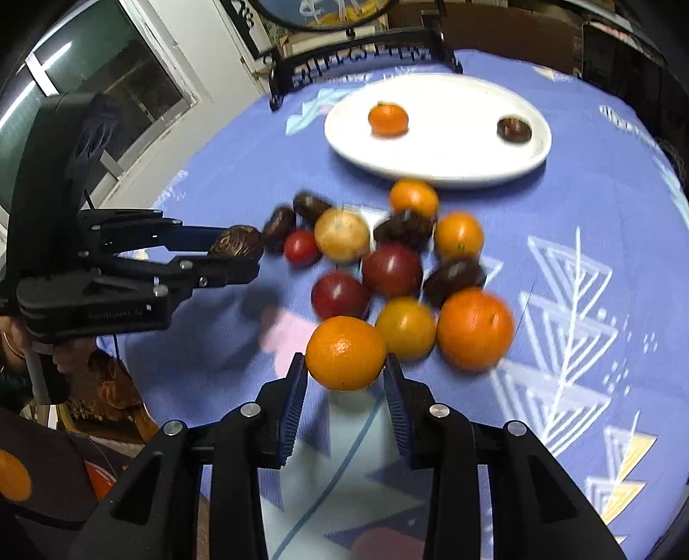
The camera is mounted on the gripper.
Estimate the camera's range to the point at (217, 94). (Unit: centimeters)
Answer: around 97.8cm
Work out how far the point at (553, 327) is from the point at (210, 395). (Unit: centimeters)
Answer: around 26.3cm
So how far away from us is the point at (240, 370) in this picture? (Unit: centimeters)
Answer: around 19.0cm
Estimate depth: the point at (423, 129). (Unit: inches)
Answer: around 10.0in
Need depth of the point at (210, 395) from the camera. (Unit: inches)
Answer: around 7.3in
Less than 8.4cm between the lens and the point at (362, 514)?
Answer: no
